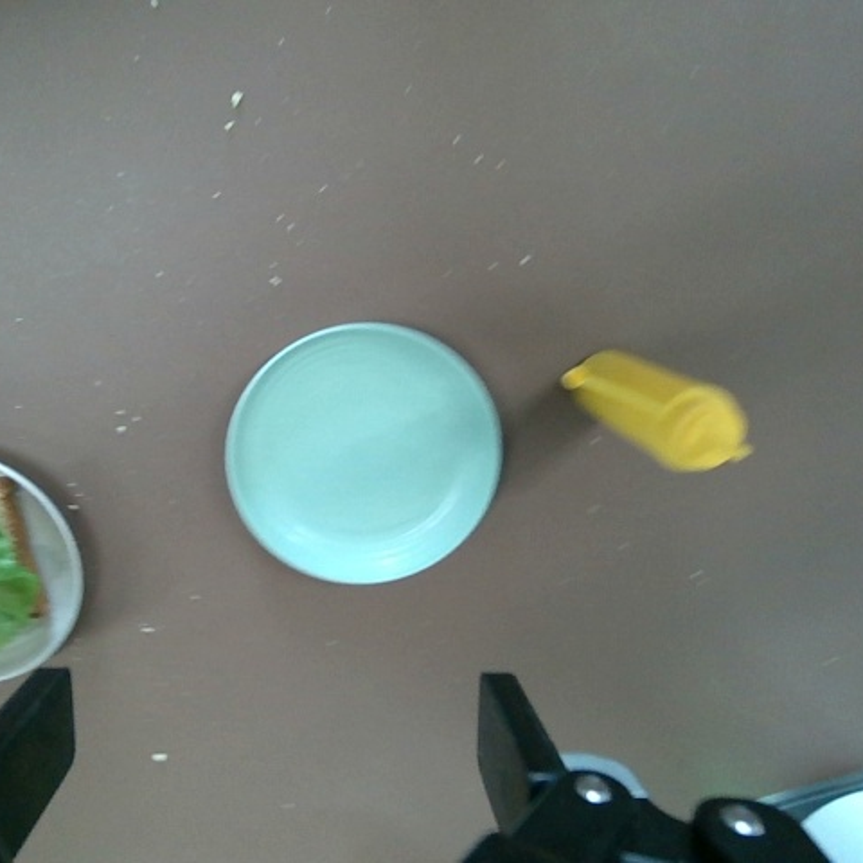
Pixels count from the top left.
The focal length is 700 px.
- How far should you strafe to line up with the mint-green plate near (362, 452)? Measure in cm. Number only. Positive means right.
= 3.9
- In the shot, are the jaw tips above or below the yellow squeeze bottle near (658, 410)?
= Below
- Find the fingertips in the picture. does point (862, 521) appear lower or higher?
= Higher
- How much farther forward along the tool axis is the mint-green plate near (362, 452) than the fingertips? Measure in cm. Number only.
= 36.8
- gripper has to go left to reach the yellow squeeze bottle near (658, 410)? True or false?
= False
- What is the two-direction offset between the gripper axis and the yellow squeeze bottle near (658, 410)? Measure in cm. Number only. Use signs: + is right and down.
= [20.2, -4.6]
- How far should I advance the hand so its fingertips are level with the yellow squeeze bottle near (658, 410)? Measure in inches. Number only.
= 9.4
